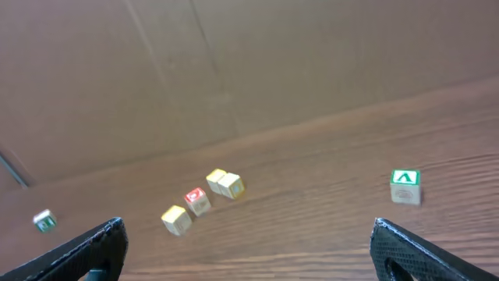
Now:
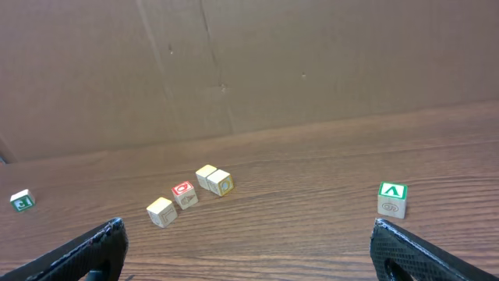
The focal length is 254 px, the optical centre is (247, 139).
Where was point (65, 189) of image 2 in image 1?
[83, 207]
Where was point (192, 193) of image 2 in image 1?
[205, 199]
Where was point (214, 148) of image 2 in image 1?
[222, 153]
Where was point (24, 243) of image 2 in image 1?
hidden
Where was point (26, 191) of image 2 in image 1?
[48, 212]
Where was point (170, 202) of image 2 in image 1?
[183, 210]
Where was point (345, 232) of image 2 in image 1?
[360, 224]
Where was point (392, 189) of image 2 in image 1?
[404, 175]
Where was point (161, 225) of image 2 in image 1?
[177, 233]
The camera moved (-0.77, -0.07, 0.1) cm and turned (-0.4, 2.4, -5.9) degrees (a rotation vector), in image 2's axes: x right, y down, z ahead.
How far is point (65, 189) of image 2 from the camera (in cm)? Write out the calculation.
Same point in image 1: (83, 207)
Lens distortion: small
Corrected for the turn = (83, 207) rotated by (0.4, -2.4, 5.9) degrees = (62, 189)
Parallax in x = 62 - 65 = -3 px, too small to triangulate
Depth by eye ~ 57.8 cm
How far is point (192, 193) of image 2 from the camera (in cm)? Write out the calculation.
Same point in image 1: (205, 199)
Lens distortion: small
Corrected for the turn = (205, 199) rotated by (0.4, -2.4, 5.9) degrees = (188, 192)
Parallax in x = 188 - 192 = -4 px, too small to triangulate
Depth by eye ~ 42.0 cm
